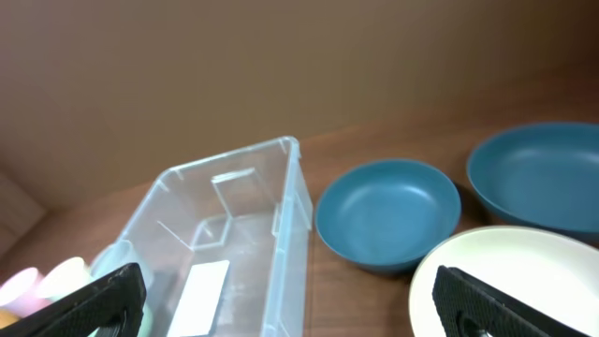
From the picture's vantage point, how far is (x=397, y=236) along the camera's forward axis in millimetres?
442

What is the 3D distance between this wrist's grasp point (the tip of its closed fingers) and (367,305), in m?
0.333

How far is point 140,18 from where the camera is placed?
615 mm

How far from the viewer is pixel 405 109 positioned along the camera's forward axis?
0.699 meters

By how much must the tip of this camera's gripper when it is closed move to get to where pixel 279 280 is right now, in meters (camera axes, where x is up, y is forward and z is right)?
(-0.078, 0.208, -0.017)

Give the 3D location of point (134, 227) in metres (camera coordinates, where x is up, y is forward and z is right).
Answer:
(-0.096, 0.480, -0.258)

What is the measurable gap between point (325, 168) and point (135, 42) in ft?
1.598

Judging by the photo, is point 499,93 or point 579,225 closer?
point 579,225

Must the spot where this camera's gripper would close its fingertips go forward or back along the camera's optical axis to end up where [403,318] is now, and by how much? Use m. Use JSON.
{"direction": "forward", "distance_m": 0.261}

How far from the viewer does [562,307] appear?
304mm

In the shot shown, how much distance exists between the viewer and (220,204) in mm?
603

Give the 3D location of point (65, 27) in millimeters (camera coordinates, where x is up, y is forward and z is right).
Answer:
(295, 635, -489)

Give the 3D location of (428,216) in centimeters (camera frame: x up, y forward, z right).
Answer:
(-7.3, 44.4, 19.3)

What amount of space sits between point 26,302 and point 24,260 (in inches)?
13.47

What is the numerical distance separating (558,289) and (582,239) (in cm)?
5.9

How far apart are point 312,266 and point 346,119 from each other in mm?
388

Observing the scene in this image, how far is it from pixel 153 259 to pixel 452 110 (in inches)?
25.20

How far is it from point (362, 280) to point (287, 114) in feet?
1.431

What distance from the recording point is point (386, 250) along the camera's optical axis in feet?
1.416

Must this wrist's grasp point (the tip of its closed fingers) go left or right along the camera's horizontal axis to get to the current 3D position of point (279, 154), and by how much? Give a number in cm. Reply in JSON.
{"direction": "left", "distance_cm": 2.9}

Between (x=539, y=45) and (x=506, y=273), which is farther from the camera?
(x=539, y=45)

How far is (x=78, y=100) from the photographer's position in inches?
29.01

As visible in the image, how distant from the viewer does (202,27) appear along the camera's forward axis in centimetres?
61.9

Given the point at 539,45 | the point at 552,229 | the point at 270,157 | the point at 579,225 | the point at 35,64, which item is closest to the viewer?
the point at 552,229

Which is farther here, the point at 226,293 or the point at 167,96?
the point at 167,96

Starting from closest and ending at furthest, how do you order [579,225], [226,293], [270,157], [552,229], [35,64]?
[552,229]
[579,225]
[226,293]
[270,157]
[35,64]

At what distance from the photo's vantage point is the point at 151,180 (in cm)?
87.8
